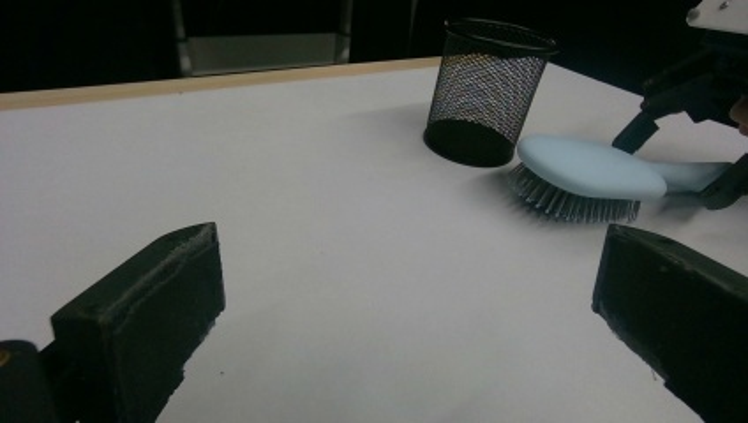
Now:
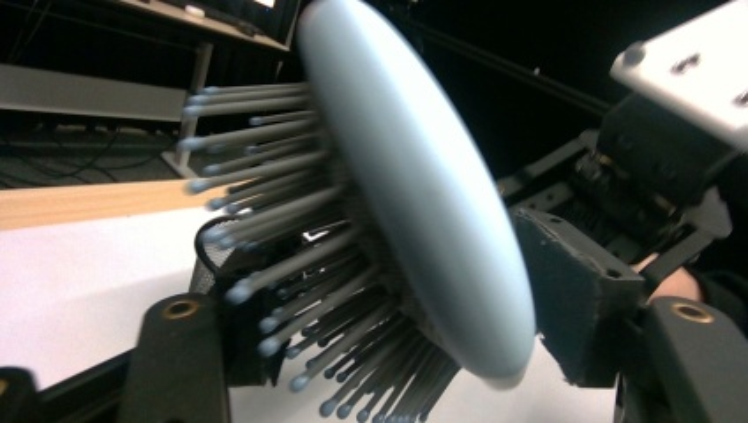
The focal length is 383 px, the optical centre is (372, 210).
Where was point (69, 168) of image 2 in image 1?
hidden
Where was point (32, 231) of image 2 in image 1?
[297, 83]
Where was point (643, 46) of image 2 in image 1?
moved
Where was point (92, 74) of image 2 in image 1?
[263, 34]
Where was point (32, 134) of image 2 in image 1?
hidden
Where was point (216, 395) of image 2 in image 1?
on the gripper
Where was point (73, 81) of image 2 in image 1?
[252, 42]
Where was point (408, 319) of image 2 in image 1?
on the gripper
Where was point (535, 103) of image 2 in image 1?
out of view
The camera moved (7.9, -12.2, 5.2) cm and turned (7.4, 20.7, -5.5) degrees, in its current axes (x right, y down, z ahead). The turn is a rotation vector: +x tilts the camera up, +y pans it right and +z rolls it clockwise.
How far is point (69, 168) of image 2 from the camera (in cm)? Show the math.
Match in image 1: hidden, so can't triangulate
Estimated depth ≈ 148.3 cm
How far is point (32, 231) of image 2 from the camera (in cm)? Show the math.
Match in image 1: (297, 83)
Lens distortion: small
Without the rotation = (297, 83) rotated by (-7.4, -20.7, 5.5) degrees = (154, 108)
Parallax in y = 108 - 231 = -123 px
Pixels from centre = 108 - 210 = -102 px
Depth = (focal length · move down - pixels from centre · move ahead) / parallax = (383 · (-12.2) - (-102) · 5.2) / (-123) = (-4672.6 - (-530.4)) / (-123) = -4142.2 / (-123) = 33.7 cm
